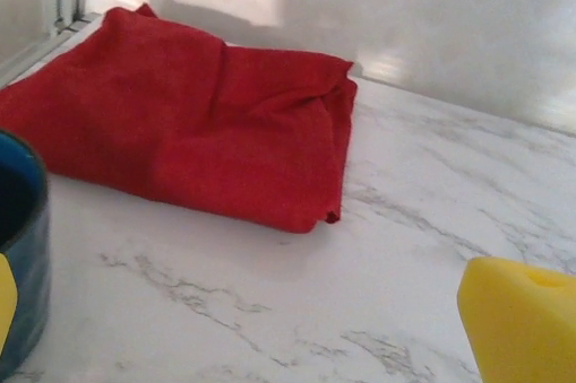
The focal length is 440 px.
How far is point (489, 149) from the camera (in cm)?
43.0
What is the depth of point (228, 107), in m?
0.349
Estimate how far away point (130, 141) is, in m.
0.276
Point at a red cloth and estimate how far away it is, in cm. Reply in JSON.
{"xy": [161, 112], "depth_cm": 30.0}
